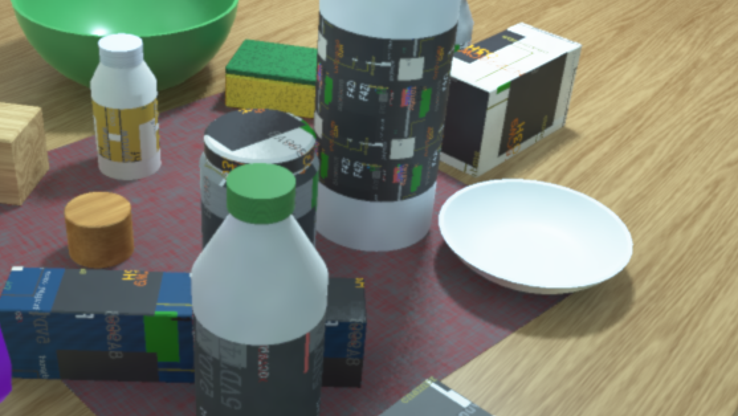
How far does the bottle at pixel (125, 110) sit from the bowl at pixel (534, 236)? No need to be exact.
~12 inches

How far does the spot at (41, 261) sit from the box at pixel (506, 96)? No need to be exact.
~14 inches

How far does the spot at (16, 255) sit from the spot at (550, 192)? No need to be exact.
~15 inches

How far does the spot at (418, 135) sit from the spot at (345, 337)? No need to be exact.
~6 inches

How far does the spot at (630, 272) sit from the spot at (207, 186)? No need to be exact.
~12 inches

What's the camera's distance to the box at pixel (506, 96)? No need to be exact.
About 29 inches.

